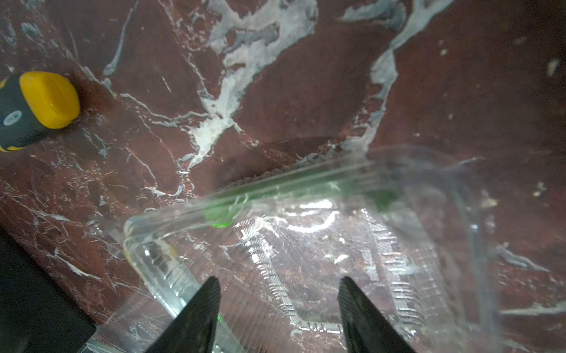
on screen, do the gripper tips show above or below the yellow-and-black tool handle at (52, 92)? below
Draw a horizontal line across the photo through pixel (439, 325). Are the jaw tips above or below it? above
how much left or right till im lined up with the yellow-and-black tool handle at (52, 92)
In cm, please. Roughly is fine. left 14cm
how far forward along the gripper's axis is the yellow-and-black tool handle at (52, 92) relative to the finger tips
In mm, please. 66mm
